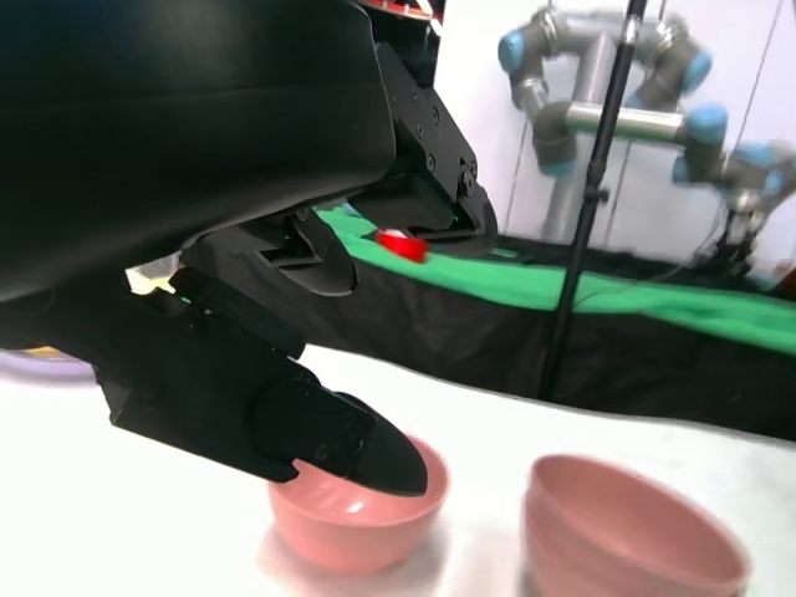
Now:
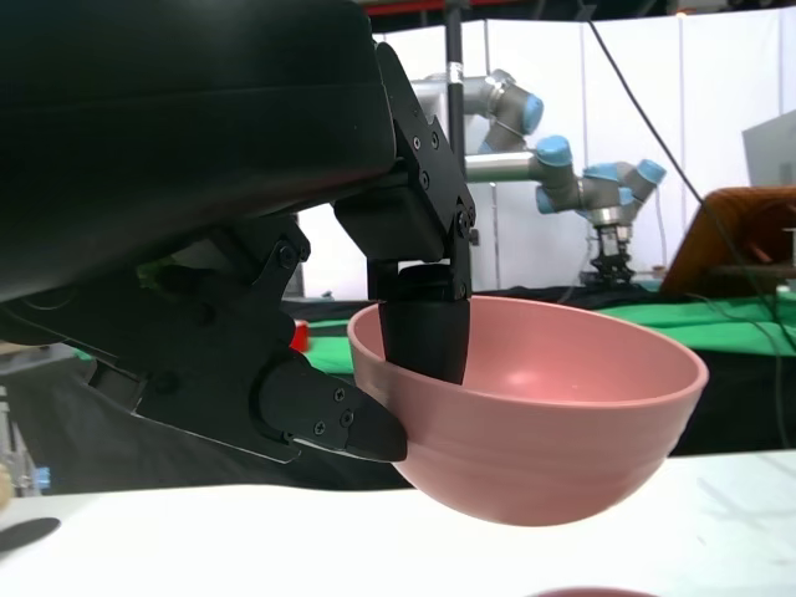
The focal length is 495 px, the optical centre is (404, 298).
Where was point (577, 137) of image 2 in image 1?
[740, 108]
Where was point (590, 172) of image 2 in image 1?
[738, 154]
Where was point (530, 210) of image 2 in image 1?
[663, 177]
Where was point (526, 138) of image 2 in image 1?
[681, 101]
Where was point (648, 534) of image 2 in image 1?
[687, 480]
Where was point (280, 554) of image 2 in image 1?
[393, 409]
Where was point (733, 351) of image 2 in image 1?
out of view
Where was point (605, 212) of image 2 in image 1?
[743, 195]
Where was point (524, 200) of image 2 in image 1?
[660, 165]
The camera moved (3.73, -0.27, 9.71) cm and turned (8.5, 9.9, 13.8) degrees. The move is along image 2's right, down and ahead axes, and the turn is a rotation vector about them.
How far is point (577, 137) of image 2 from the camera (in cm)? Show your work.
In image 1: (740, 108)
Lens distortion: small
Corrected for the turn = (740, 108) rotated by (-8.5, -9.9, -13.8) degrees = (577, 145)
Parallax in y = 145 - 137 = 8 px, too small to triangulate
Estimated depth ≈ 194.1 cm
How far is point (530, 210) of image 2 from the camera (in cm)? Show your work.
In image 1: (663, 177)
Lens distortion: small
Corrected for the turn = (663, 177) rotated by (-8.5, -9.9, -13.8) degrees = (533, 215)
Parallax in y = 215 - 210 = 5 px, too small to triangulate
Estimated depth ≈ 192.8 cm
